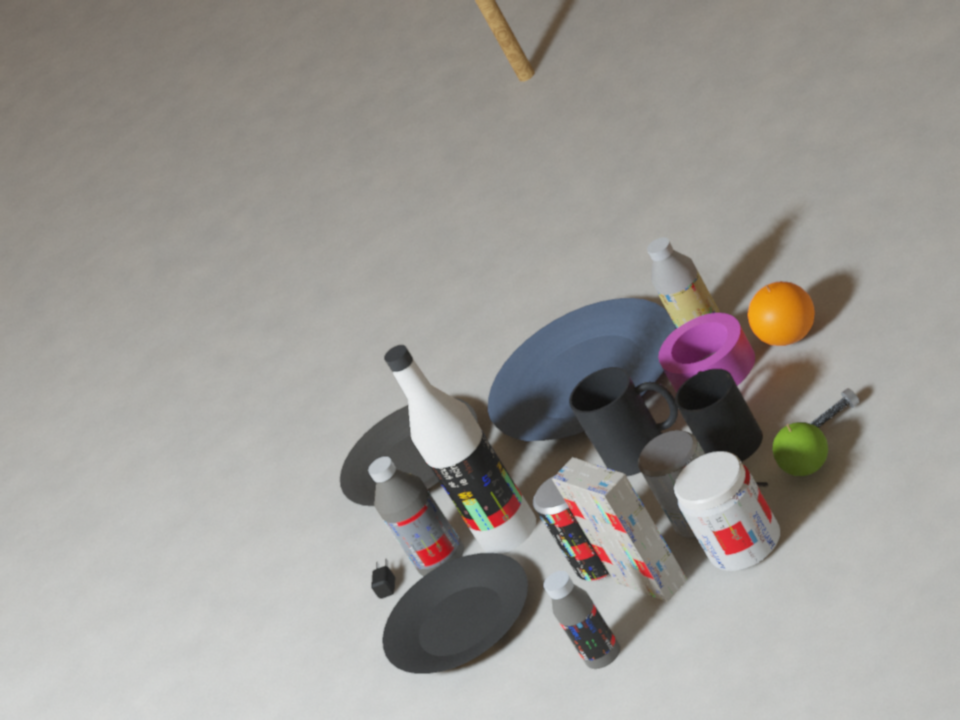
From the camera, how far is the bottle seen at (414, 517)?
A) 15.0 ft
B) 9.8 ft
-> B)
What depth would a depth sensor at the camera report for the mug seen at (718, 414)?
A) 9.5 ft
B) 5.7 ft
-> A)
Could you estimate how far point (506, 169) is from the camera?
A) 19.5 ft
B) 12.2 ft
C) 31.0 ft
-> B)
How much distance separates the camera from point (822, 39)?
A) 11.8 ft
B) 21.5 ft
C) 39.2 ft
D) 71.6 ft
-> A)
